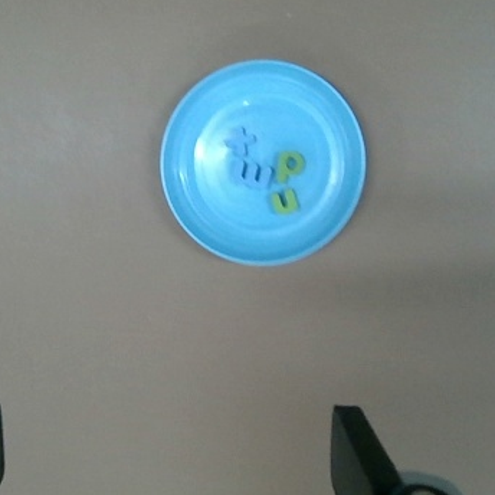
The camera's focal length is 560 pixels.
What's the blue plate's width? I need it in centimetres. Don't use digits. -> twenty centimetres
